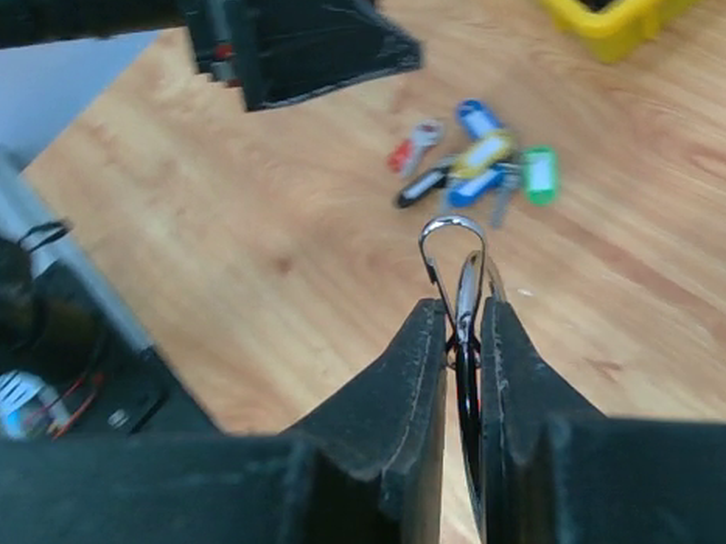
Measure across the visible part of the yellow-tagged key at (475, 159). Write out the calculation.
Actual size ≈ 5.5 cm
Opposite edges: (449, 176), (510, 137)
Apparent size = √((510 − 449)² + (176 − 137)²) = 72 px
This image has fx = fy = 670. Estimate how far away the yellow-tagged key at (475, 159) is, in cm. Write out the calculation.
Depth = focal length × actual size ÷ apparent size = 670 × 5.5 ÷ 72 = 51.2 cm
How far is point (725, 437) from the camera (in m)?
0.03
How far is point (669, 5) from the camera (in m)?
0.49
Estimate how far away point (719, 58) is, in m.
0.48
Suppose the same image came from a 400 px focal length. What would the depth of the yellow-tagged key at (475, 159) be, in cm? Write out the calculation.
Depth = focal length × actual size ÷ apparent size = 400 × 5.5 ÷ 72 = 30.6 cm
